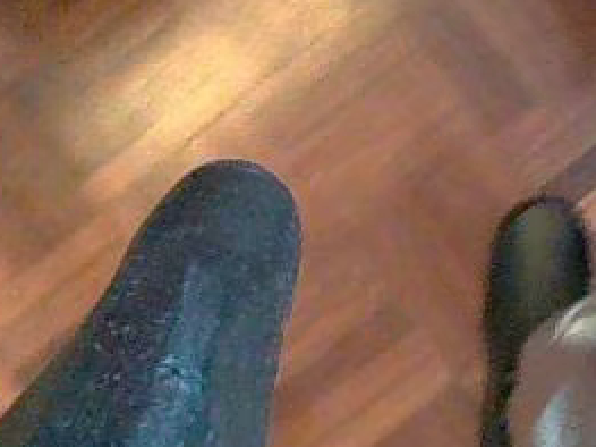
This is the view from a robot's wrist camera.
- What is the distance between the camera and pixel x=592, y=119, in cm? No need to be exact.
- approximately 61 centimeters
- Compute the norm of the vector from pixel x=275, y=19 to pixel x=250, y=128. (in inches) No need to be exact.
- approximately 3 inches
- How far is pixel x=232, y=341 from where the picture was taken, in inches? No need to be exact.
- approximately 3 inches
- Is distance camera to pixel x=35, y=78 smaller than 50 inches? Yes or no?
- yes
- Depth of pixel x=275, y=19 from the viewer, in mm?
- approximately 645 millimeters
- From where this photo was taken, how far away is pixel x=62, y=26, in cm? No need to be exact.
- approximately 67 centimeters
